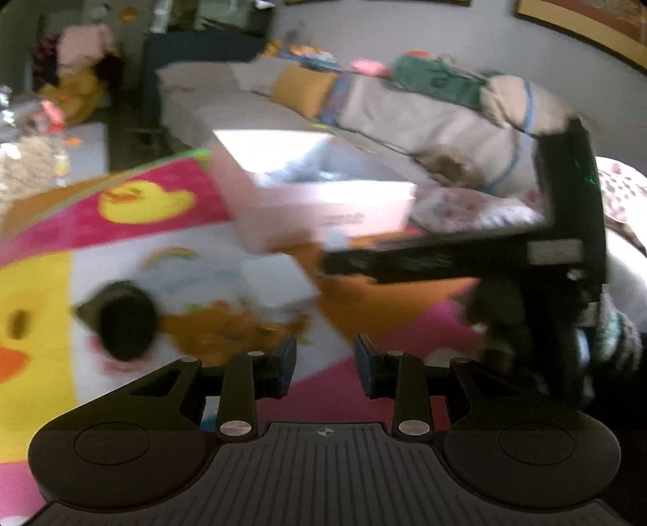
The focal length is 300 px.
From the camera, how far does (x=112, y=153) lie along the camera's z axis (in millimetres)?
1559

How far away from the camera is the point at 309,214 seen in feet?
0.933

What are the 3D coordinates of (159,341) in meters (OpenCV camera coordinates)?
(-0.112, 0.051, 0.180)

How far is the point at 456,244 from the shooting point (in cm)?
13.4

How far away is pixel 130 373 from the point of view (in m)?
0.154

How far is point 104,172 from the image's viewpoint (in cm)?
61.3

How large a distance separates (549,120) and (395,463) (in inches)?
40.80

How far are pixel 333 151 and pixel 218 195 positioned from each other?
204 millimetres

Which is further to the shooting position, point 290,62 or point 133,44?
point 133,44

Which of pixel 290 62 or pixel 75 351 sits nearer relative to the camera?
pixel 75 351

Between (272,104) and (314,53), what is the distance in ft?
1.665

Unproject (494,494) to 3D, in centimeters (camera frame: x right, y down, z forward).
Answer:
(3.0, 4.0, 3.6)

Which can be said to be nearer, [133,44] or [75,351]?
[75,351]

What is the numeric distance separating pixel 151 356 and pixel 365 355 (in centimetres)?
14.4

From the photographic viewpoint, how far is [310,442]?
0.056m

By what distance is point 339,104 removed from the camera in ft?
4.105

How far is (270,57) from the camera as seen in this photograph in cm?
169.0

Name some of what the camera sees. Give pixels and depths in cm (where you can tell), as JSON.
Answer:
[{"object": "black funnel", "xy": [121, 320], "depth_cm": 15.5}, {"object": "colourful play mat", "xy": [40, 308]}, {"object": "pink box", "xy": [324, 206], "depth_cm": 28.8}, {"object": "white charger block", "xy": [278, 281], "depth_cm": 22.0}]
